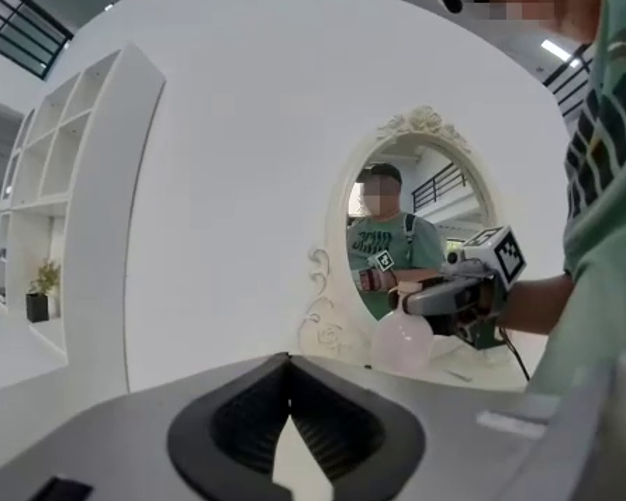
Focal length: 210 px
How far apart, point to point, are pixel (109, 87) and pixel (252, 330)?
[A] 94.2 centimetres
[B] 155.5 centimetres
A
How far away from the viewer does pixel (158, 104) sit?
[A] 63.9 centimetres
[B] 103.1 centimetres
A
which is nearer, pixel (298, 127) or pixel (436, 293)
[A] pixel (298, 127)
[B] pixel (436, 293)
B
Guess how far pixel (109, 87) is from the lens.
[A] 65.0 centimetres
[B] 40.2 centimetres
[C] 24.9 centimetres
B
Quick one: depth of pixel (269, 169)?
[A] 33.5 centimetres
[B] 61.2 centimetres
B
